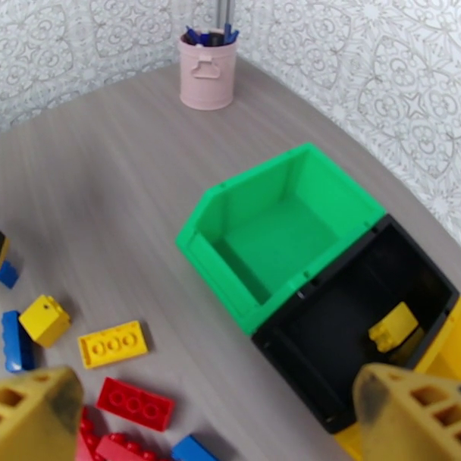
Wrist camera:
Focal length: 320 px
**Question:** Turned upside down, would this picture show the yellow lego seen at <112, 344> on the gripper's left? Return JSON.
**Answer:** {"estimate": "no"}

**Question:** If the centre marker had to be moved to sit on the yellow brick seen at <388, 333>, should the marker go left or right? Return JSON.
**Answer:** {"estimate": "right"}

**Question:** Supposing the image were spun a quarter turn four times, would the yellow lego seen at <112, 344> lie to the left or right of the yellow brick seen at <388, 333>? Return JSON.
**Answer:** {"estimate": "left"}

